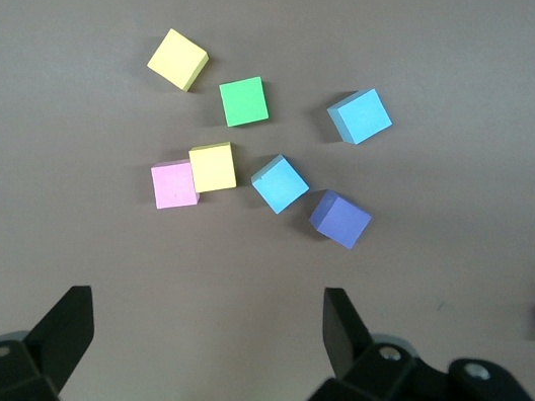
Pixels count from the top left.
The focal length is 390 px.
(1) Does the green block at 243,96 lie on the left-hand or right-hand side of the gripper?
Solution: right
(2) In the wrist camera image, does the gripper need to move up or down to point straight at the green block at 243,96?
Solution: up
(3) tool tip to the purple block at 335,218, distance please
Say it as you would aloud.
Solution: forty-five centimetres
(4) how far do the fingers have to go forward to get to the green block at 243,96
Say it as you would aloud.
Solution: forty-one centimetres
